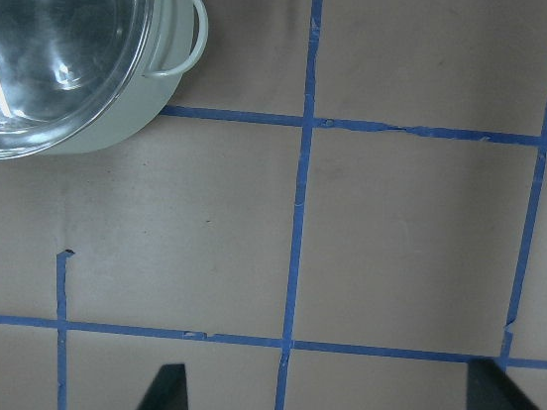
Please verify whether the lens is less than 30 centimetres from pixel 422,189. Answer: no
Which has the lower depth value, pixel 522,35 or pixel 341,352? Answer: pixel 522,35
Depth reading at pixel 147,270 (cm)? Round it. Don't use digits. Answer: forty-nine centimetres
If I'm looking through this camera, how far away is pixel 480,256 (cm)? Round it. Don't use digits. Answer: forty-seven centimetres
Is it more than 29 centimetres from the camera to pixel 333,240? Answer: yes
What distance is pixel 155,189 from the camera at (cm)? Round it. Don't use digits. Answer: forty-seven centimetres
